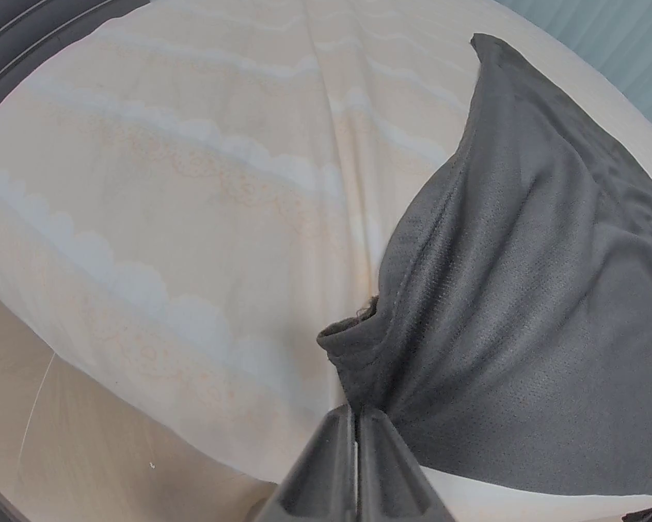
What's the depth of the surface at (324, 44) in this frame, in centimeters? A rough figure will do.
About 18 cm from the camera.

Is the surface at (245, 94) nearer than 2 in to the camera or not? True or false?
False.

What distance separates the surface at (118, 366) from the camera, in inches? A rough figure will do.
Around 3 in.

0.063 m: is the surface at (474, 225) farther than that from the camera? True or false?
True.

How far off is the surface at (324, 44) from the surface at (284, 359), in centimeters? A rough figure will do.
Looks like 22 cm.

